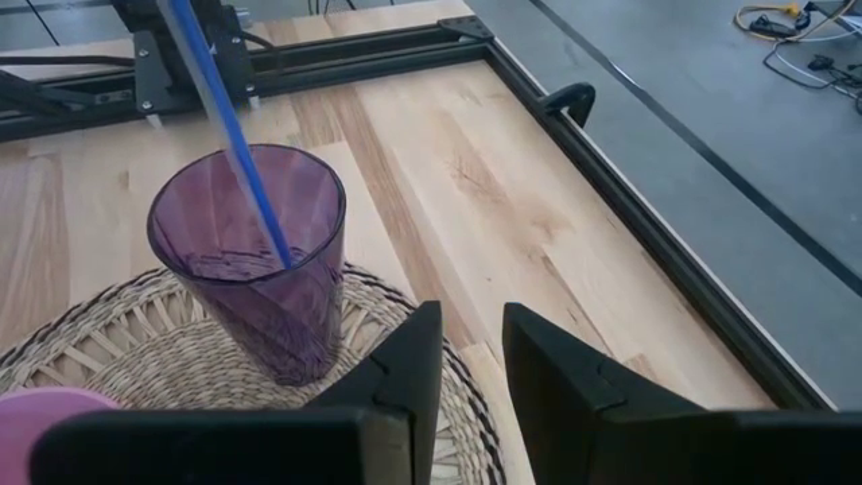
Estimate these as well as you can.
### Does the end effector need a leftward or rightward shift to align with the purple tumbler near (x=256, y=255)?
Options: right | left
left

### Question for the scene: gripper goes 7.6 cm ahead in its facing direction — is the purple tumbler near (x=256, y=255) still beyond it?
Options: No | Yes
Yes

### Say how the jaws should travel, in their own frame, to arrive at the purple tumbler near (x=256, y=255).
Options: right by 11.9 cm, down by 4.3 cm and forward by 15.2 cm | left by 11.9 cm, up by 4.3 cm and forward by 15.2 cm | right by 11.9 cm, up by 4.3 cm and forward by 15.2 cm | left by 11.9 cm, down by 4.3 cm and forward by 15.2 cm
left by 11.9 cm, down by 4.3 cm and forward by 15.2 cm

